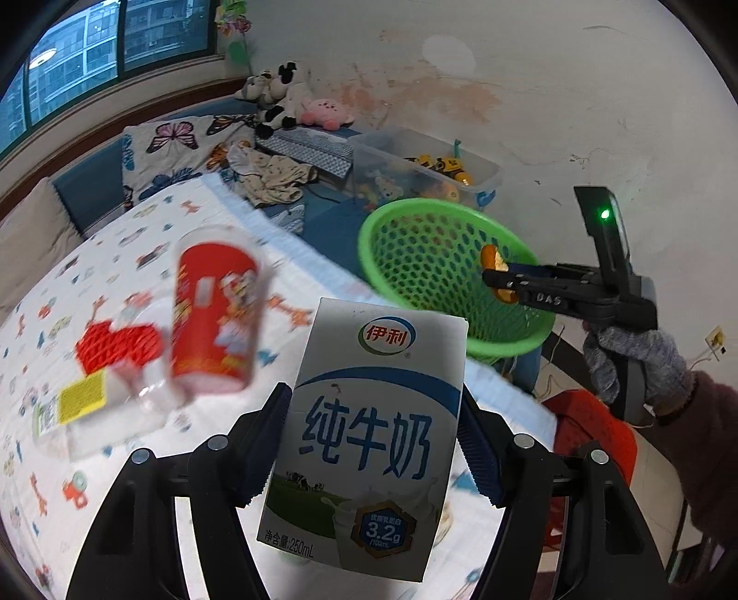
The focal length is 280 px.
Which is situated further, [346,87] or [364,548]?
[346,87]

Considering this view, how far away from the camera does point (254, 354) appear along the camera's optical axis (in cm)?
22.8

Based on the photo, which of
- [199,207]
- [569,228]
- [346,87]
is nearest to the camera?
[199,207]

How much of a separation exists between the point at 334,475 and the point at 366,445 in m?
0.015

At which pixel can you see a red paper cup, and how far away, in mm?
[215, 319], 173 mm

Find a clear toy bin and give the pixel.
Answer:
(434, 166)

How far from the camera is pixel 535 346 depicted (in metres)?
0.264

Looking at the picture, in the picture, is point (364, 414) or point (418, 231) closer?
point (364, 414)

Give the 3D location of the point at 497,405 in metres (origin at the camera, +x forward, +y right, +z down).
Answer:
(0.221, 0.113, 0.079)

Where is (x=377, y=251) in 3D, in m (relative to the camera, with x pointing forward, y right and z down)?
(0.387, 0.012, -0.087)

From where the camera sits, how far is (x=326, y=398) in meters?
0.101

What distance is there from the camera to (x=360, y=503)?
8.0cm

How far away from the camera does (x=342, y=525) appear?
7.6 cm

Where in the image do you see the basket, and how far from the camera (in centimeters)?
(415, 249), 46.0 centimeters

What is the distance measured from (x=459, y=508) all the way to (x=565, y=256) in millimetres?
946

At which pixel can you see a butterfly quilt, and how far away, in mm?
(171, 148), 730 mm

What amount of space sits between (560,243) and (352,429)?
3.260 feet

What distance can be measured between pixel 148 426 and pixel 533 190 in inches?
41.30

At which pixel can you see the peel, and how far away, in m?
(491, 259), 0.271 m

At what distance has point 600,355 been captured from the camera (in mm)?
181

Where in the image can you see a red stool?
(595, 429)

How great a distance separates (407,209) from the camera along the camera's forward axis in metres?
0.393

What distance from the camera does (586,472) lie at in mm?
55
